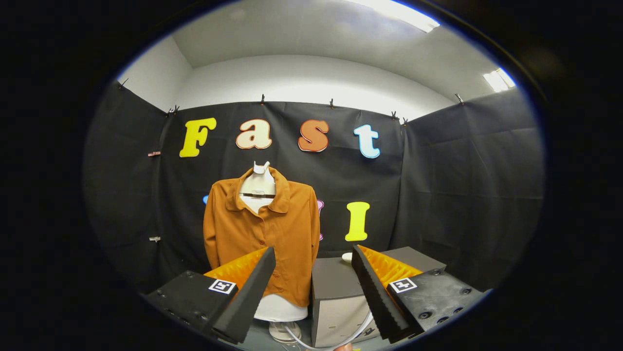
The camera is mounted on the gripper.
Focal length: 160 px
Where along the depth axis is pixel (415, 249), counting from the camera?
About 0.884 metres

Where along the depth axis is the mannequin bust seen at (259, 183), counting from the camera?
About 0.542 metres

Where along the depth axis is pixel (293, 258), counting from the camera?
About 0.501 metres

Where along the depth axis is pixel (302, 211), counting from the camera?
About 0.539 metres

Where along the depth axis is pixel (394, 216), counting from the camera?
About 1.064 metres

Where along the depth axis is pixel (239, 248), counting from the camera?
About 0.476 metres

